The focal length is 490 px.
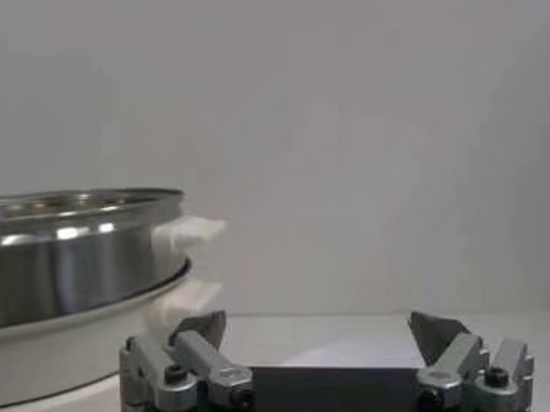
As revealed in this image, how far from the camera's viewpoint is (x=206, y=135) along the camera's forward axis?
29.30 inches

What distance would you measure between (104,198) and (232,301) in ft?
0.92

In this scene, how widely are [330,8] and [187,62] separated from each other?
223 millimetres

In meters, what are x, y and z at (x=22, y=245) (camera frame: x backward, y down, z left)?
(-0.332, 0.027, 0.167)

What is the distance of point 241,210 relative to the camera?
0.75 meters

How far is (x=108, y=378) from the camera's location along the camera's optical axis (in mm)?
380

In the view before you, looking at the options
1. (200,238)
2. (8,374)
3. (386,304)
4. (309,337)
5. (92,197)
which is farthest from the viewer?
(386,304)

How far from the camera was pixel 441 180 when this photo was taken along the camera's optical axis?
699mm

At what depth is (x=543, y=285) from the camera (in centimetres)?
69.4

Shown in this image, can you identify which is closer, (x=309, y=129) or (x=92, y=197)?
(x=92, y=197)

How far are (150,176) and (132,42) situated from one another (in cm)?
20.1

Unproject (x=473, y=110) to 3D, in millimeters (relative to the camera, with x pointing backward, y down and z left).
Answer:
(-680, -136, -281)

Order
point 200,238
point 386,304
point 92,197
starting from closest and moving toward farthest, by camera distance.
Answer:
point 200,238, point 92,197, point 386,304

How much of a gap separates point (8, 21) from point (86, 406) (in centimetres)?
64.1

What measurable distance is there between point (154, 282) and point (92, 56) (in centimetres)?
48.5

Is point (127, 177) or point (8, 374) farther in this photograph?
point (127, 177)

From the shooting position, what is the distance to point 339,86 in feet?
2.31

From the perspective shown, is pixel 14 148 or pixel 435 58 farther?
pixel 14 148

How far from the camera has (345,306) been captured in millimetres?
738

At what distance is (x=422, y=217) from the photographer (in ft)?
2.33

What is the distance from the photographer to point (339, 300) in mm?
740

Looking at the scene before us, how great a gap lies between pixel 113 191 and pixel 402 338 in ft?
1.34

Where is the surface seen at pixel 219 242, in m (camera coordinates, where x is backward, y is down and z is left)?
(-0.759, 0.057, 0.084)
